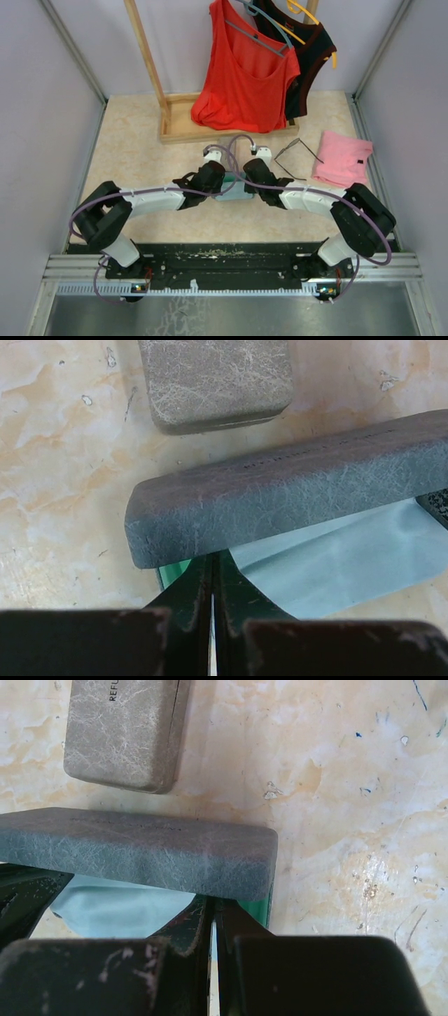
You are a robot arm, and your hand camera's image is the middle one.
Query: In this image, which is closer: the light blue-green wiping cloth at (346,560) or the dark grey oblong felt-textured case at (301,488)?
Result: The nearer to the camera, of the light blue-green wiping cloth at (346,560) and the dark grey oblong felt-textured case at (301,488), is the dark grey oblong felt-textured case.
Query: Does the camera see the spot at pixel (139,537) from a shorter distance than the spot at pixel (119,519)? Return a boolean.
Result: True
Query: How much farther than the spot at pixel (374,486) is the spot at pixel (250,550) from the camera?
Result: Taking the spot at pixel (374,486) as the reference, the spot at pixel (250,550) is farther away by 4.9 cm.
Query: How much distance separates the camera from the spot at pixel (375,581)?
Result: From the lens, the spot at pixel (375,581) is about 17.6 cm away.
Query: Is the spot at pixel (89,425) out past 40 cm from the camera? Return a boolean.
Result: False
Query: I want to know how far the dark grey oblong felt-textured case at (301,488) is from the light blue-green wiping cloth at (346,560).
Result: In the real scene, the dark grey oblong felt-textured case at (301,488) and the light blue-green wiping cloth at (346,560) are separated by 8.4 cm, point to point.
Query: How far apart are the spot at pixel (119,519) and the spot at pixel (139,537) in real space, point to point?
Result: In the real scene, the spot at pixel (119,519) and the spot at pixel (139,537) are separated by 8.4 cm, point to point.
